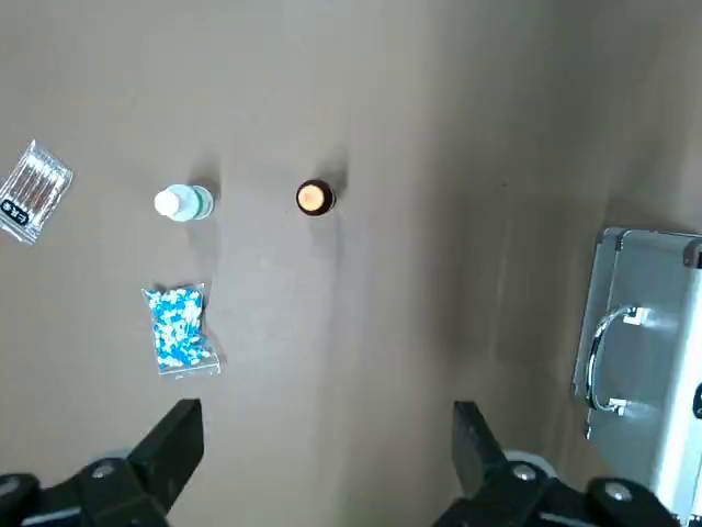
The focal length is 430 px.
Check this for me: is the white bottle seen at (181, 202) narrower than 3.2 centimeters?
no
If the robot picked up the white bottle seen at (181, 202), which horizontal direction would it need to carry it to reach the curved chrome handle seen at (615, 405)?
right
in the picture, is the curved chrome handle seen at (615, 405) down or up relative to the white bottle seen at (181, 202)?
down
